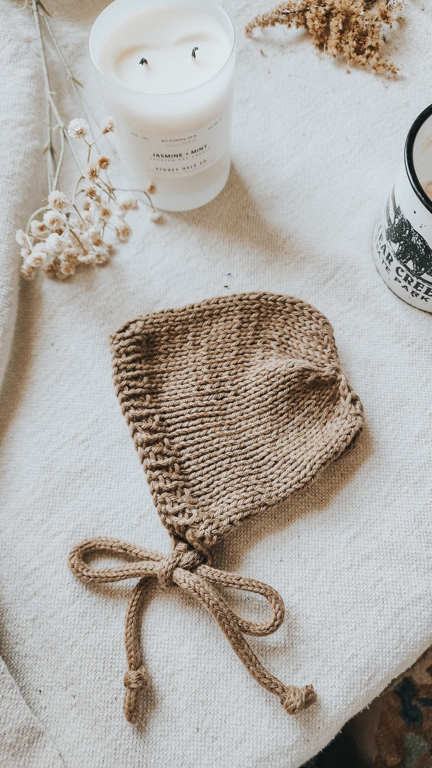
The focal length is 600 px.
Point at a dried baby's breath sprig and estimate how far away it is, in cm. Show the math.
Position in the image: (78, 221)
Endpoints: (30, 278), (109, 158)
Size in pixels = √((109 - 30)² + (278 - 158)²) = 144 px
True size ≈ 9.2 cm
Distance from the camera = focal length · true size / size in pixels = 600 · 9.2 / 144 = 38.3 cm
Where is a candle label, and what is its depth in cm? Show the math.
Position in the image: (183, 148)
Endpoints: (141, 156), (229, 139)
Size in pixels = √((229 - 141)² + (156 - 139)²) = 90 px
True size ≈ 5.3 cm
Distance from the camera = focal length · true size / size in pixels = 600 · 5.3 / 90 = 35.3 cm
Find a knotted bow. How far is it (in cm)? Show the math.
Position in the image: (205, 592)
Endpoints: (73, 548), (315, 696)
Size in pixels = √((315 - 73)² + (696 - 548)²) = 284 px
True size ≈ 16.0 cm
Distance from the camera = focal length · true size / size in pixels = 600 · 16.0 / 284 = 33.8 cm
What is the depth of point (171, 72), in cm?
33.5
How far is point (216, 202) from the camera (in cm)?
41.9
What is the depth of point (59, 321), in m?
0.400
